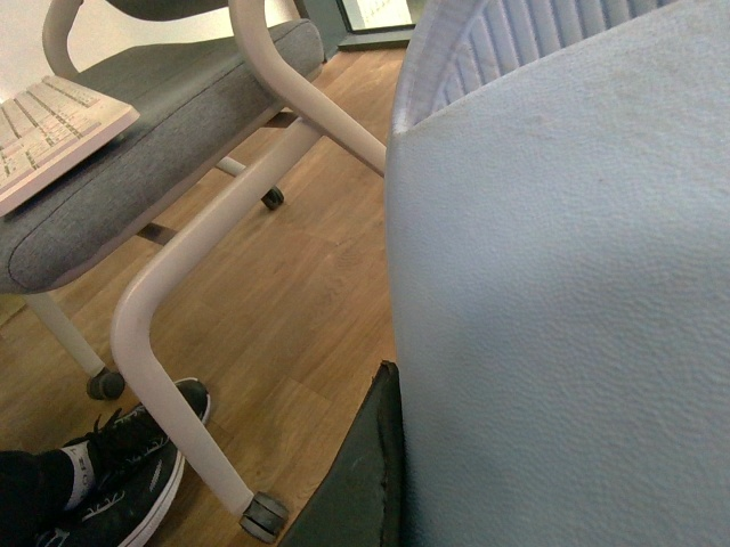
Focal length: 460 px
Point [550, 189] and point [258, 397]: which of them is farther from the lens?
point [258, 397]
how far away is point [146, 376] from the camera in this shot
Report lengths in meters.
0.449 meters
What's the range from the camera to point [298, 112]? Report lengths in meters.
0.493 meters
Does point [551, 486] lie farther from the camera than point [243, 339]? True or false?
false
what depth is point [23, 234] at
Report lengths in meters.
0.371 meters
Estimate the real-world distance between point [258, 397] and point [550, 189]. Report lengths in meters.
0.714 meters
